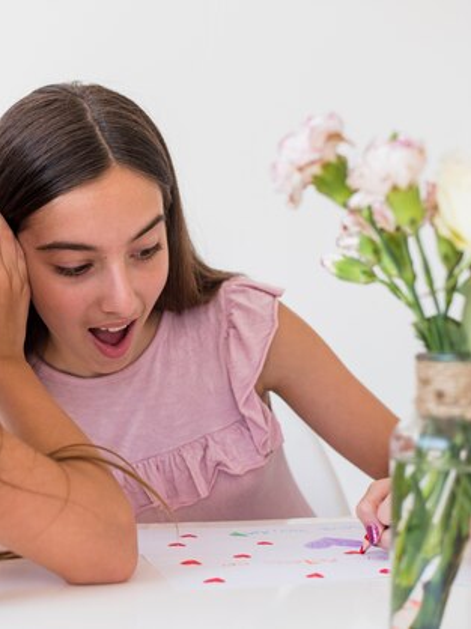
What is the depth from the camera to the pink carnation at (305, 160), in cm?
68.6
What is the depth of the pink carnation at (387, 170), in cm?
64.8
